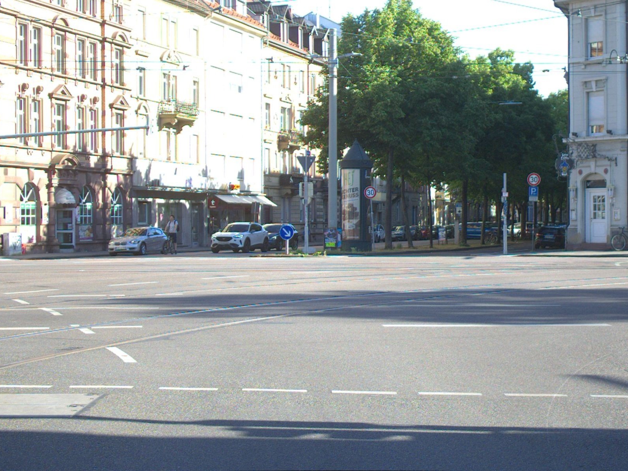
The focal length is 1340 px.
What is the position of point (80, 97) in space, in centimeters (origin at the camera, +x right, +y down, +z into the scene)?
(-1203, -709, 6945)

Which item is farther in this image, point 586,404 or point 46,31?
point 46,31

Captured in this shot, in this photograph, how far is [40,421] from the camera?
29.9ft

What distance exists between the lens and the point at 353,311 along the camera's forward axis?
1904cm

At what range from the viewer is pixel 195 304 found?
20192 millimetres

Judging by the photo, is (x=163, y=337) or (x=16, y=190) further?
(x=16, y=190)

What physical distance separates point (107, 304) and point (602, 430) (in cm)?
1210

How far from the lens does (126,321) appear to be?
17.5 metres

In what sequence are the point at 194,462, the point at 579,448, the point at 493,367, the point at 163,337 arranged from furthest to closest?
1. the point at 163,337
2. the point at 493,367
3. the point at 579,448
4. the point at 194,462

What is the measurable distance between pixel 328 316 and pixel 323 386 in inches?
280

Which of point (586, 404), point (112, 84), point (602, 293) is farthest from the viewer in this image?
point (112, 84)

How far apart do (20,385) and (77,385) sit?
46 cm

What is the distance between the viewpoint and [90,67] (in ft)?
233

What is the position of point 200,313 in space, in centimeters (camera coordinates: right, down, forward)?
(-160, 109, 1901)

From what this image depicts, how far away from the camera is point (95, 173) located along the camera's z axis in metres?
71.4

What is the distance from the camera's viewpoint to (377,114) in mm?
68227

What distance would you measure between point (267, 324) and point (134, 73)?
60364 millimetres

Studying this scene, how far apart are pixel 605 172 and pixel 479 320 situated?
139ft

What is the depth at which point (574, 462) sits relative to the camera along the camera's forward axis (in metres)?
8.15

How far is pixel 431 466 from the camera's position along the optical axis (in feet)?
26.2

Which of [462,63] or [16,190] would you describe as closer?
[16,190]

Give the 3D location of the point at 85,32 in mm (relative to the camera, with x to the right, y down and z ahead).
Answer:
(-11916, -10534, 70373)

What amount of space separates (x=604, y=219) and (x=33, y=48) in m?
28.4
